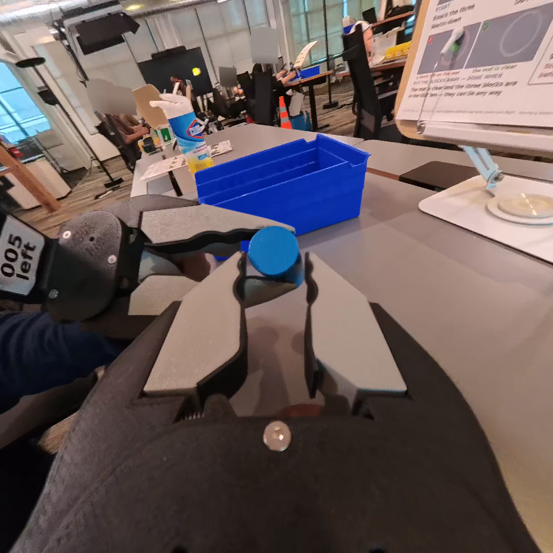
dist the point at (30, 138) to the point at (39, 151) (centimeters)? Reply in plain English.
The distance of the point at (30, 138) from the point at (39, 151) is about 29.3cm.
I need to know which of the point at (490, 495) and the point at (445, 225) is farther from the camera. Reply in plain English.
In this photo, of the point at (490, 495) and the point at (445, 225), the more distant one is the point at (445, 225).
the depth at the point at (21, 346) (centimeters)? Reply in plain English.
The point at (21, 346) sits 24.1cm from the camera.
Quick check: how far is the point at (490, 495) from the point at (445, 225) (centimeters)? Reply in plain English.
The Euclidean distance from the point at (490, 495) to the point at (445, 225) measures 38.1cm.
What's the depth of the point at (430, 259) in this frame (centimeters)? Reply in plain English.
The point at (430, 259) appears at a camera distance of 30.0cm.
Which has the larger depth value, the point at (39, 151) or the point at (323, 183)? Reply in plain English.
Between the point at (39, 151) and the point at (323, 183), the one lying at greater depth is the point at (39, 151).
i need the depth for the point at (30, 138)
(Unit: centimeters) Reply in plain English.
The distance between the camera and the point at (30, 138) comes out to 475.5cm.
